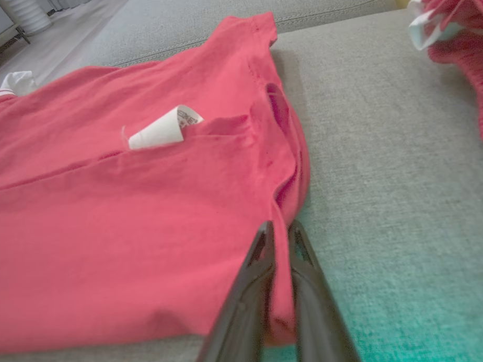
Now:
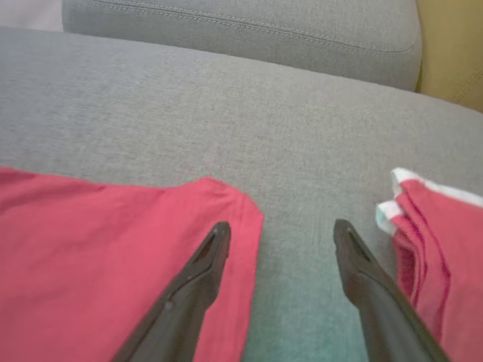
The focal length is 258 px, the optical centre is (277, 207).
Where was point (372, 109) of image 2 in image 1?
[367, 20]
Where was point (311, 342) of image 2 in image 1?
[402, 176]
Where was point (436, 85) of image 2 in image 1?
hidden
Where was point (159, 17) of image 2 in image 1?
[157, 59]
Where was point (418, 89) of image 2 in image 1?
hidden
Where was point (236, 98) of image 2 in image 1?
hidden
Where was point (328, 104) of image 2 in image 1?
[324, 30]
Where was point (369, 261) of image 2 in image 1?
on the gripper
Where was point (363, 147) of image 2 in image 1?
[373, 37]
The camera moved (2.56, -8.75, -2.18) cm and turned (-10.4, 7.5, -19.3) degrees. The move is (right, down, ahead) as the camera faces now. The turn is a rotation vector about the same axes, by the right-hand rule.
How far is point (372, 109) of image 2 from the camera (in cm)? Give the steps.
In image 1: (367, 20)
Lens distortion: small
With the camera's turn undone = (367, 20) rotated by (10.4, -7.5, 19.3) degrees = (411, -7)
Parallax in y = -7 - 109 = -116 px
Pixels from centre = -7 - 207 = -214 px
Depth = (focal length * move down - pixels from centre * move ahead) / parallax = (258 * (-8.75) - (-214) * (-2.18)) / (-116) = (-2257.5 - 466.52) / (-116) = -2724.02 / (-116) = 23.5 cm
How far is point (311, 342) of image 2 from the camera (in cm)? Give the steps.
In image 1: (402, 176)
Lens distortion: small
With the camera's turn undone = (402, 176) rotated by (10.4, -7.5, 19.3) degrees = (376, 168)
Parallax in y = 168 - 342 = -174 px
Pixels from centre = 168 - 207 = -39 px
Depth = (focal length * move down - pixels from centre * move ahead) / parallax = (258 * (-8.75) - (-39) * (-2.18)) / (-174) = (-2257.5 - 85.02) / (-174) = -2342.52 / (-174) = 13.5 cm
